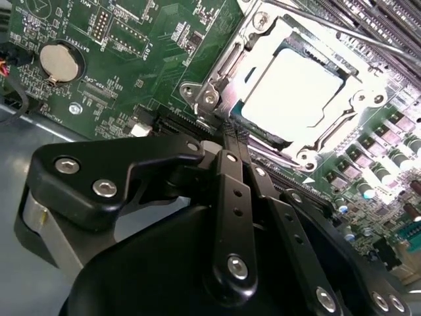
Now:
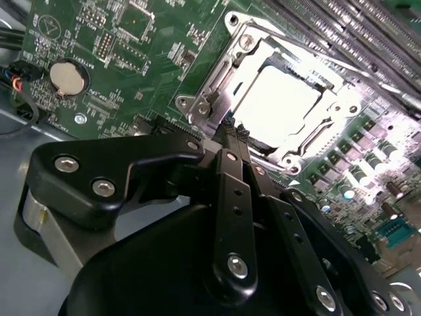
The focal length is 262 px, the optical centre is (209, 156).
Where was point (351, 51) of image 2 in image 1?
[380, 31]
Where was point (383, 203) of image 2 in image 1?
[405, 204]
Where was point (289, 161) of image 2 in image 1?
[304, 157]
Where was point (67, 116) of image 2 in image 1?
[61, 105]
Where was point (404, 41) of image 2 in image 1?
out of view
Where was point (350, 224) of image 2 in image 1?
[367, 225]
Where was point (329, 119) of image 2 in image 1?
[352, 110]
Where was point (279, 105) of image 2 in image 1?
[296, 94]
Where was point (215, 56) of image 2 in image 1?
[225, 37]
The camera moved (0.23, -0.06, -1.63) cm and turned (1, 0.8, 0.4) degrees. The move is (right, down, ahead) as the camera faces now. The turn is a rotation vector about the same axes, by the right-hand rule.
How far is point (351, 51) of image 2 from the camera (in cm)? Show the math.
In image 1: (380, 31)
Lens distortion: small
With the camera's turn undone = (380, 31) rotated by (-1, -0.8, -0.4) degrees = (373, 36)
Parallax in x = 373 - 351 = 22 px
Pixels from centre = 373 - 209 = 164 px
Depth = (focal length × move right - pixels from centre × move ahead) / parallax = (262 × 0.23 - 164 × (-1.63)) / 22 = (60.26 - (-267.32)) / 22 = 327.58 / 22 = 14.9 cm
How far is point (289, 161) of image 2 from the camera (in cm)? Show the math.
In image 1: (304, 157)
Lens distortion: small
With the camera's turn undone = (304, 157) rotated by (-1, -0.8, -0.4) degrees = (300, 161)
Parallax in x = 300 - 289 = 11 px
Pixels from centre = 300 - 209 = 91 px
Depth = (focal length × move right - pixels from centre × move ahead) / parallax = (262 × 0.23 - 91 × (-1.63)) / 11 = (60.26 - (-148.33)) / 11 = 208.59 / 11 = 19.0 cm
